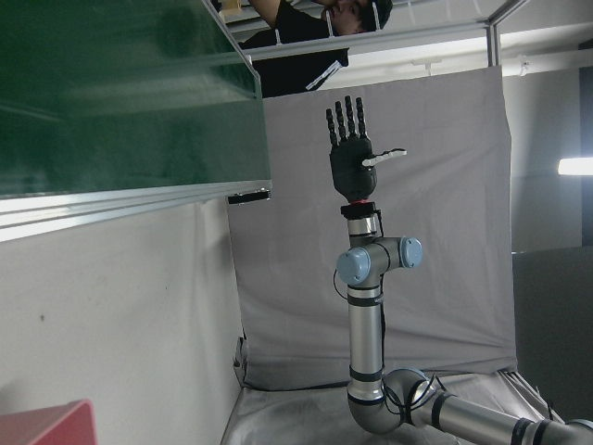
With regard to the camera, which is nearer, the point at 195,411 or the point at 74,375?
the point at 74,375

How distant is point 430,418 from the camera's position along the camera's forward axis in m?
1.024

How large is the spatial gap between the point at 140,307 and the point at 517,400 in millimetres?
1166

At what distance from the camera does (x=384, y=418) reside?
3.307 feet

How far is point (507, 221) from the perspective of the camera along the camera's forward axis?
4.582 feet

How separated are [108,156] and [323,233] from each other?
1.173 metres

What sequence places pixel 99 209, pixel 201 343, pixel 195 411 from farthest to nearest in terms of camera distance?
pixel 201 343 > pixel 195 411 > pixel 99 209

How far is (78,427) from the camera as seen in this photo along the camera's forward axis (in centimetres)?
39.5

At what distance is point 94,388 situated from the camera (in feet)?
1.903

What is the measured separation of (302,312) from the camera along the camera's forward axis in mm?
1489

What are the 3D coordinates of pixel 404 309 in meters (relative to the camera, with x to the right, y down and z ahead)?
(0.361, 0.295, 1.450)

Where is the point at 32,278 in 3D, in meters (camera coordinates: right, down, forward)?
(-0.301, 0.064, 0.484)

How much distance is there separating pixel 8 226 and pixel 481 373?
5.114 ft

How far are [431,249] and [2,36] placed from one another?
1.369 m

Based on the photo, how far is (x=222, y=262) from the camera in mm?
1327

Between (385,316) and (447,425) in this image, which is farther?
(385,316)

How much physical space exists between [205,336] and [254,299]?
0.418 m

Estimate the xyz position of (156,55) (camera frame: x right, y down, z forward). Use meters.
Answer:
(-0.130, -0.153, 0.392)

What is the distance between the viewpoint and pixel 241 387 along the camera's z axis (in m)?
1.394

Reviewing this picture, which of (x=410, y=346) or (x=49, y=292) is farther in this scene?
(x=410, y=346)

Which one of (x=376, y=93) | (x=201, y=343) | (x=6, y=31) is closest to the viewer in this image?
(x=6, y=31)

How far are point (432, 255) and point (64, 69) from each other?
52.42 inches

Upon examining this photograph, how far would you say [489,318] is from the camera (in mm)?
1437
